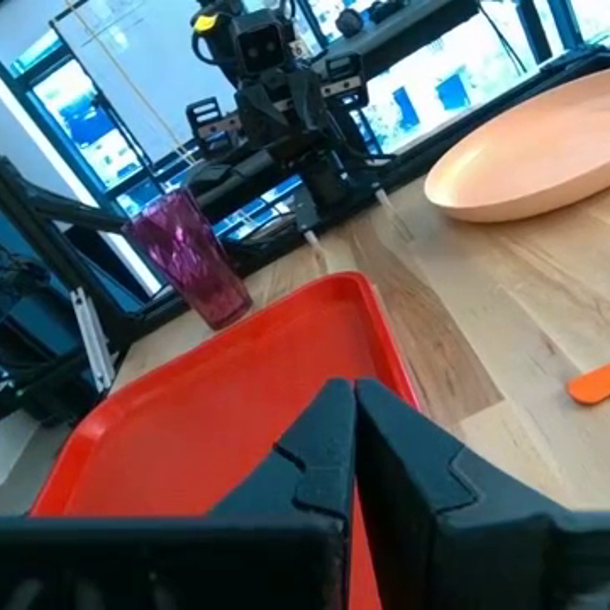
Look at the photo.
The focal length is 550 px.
- hand lateral shift for the tray at pixel (171, 441): Left by 0.13 m.
- the tray at pixel (171, 441) ahead of fingertips along the gripper's pointing direction: 0.33 m.
- the fork at pixel (597, 383) L-R distance from jaws: Right by 0.15 m.
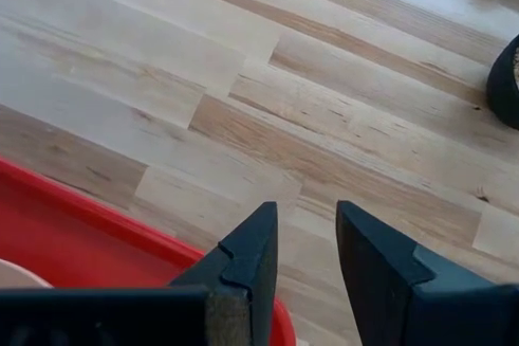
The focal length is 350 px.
- hand lateral shift for the tray at pixel (10, 217): Left by 0.24 m.
- the tray at pixel (10, 217) ahead of fingertips along the gripper's pointing direction: 0.16 m.
